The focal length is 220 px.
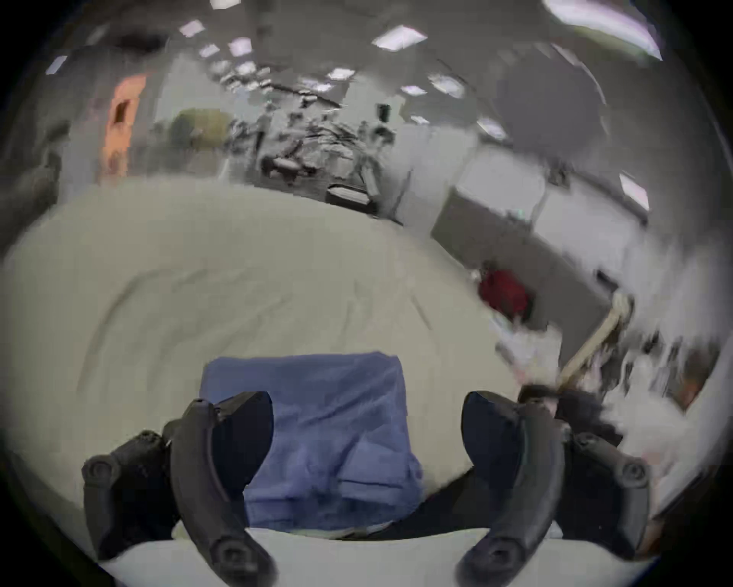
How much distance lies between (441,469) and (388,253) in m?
0.691

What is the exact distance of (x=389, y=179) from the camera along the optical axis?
3686 mm

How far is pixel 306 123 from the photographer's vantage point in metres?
2.751

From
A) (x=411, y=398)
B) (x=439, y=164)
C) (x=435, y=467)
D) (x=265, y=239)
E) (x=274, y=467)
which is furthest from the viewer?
(x=439, y=164)

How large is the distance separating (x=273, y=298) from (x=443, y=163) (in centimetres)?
319.9

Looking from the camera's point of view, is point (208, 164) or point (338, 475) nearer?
point (338, 475)

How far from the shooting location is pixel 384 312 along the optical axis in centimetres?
46.5

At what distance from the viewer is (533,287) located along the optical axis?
798 millimetres

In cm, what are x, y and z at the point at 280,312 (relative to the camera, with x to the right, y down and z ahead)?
(-14.0, 3.0, 33.1)

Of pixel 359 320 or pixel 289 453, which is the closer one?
pixel 289 453

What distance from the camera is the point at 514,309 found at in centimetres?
76.5

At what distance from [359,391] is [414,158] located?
12.604 ft

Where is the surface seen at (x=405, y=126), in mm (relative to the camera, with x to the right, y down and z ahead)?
(742, -3226, 3318)

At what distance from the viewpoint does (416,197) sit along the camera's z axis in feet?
10.137

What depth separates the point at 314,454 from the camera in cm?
18.1

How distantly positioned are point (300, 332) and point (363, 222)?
2.728 ft

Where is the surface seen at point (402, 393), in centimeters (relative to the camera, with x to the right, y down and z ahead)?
(5.3, 14.9, 30.0)

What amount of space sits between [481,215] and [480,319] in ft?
2.294

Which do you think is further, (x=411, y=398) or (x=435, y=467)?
(x=411, y=398)

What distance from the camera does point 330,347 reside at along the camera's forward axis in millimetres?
321

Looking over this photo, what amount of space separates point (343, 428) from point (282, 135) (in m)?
4.113

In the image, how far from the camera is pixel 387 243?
901 millimetres

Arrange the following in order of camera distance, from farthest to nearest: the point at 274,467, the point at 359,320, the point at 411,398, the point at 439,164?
the point at 439,164
the point at 359,320
the point at 411,398
the point at 274,467
